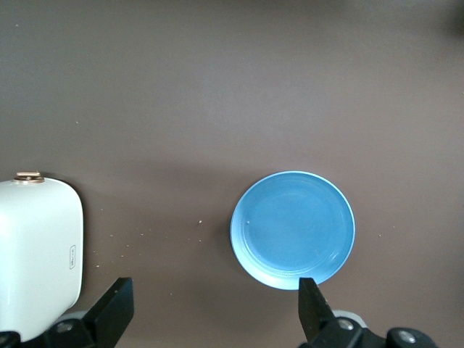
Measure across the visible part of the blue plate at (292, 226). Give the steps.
Physical size: about 19.8 cm
Opposite edges: (232, 244), (353, 214)
Size in pixels = sqrt((353 - 232)^2 + (244 - 214)^2) = 125 px
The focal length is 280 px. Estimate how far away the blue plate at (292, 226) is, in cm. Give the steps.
Depth = focal length * physical size / size in pixels = 280 * 19.8 / 125 = 44.4 cm
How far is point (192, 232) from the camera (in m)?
0.478
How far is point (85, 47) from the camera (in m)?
0.438
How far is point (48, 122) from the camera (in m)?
0.456
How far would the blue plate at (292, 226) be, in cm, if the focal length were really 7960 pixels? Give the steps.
Depth = focal length * physical size / size in pixels = 7960 * 19.8 / 125 = 1260.9 cm
